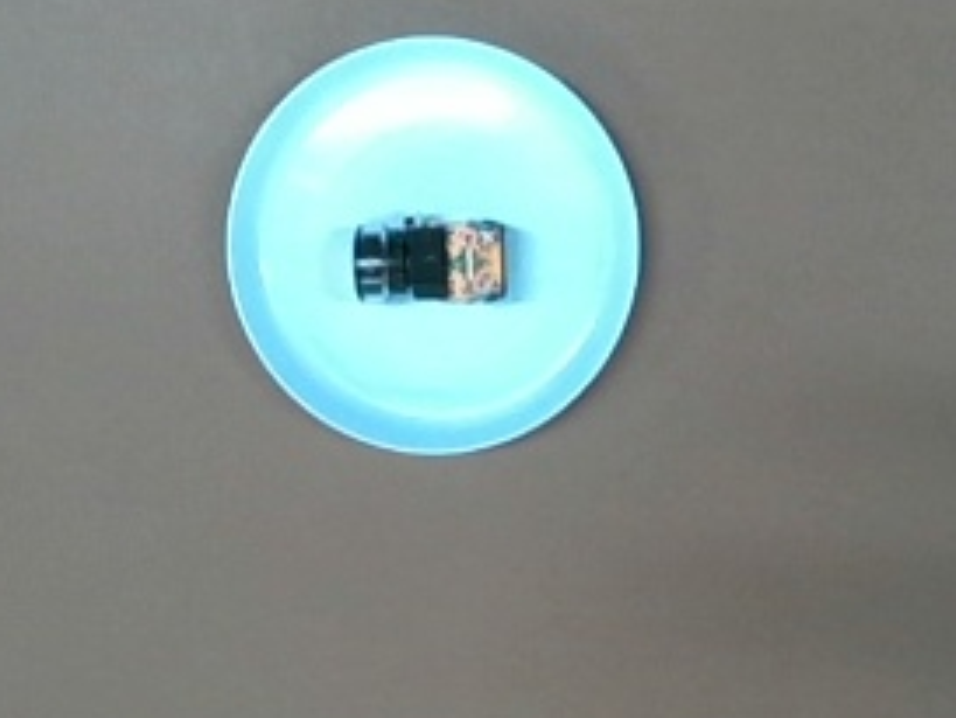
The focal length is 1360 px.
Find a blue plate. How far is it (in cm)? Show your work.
Location: (453, 127)
Endpoints: (434, 40), (434, 453)
Apparent span = 453 − 40 = 413 px
Actual span ≈ 18.6 cm
Distance = focal length × actual span ÷ apparent span = 1360 × 18.6 ÷ 413 = 61.2 cm
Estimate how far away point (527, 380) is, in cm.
62.6
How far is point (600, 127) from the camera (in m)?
0.598
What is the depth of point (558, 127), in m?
0.605
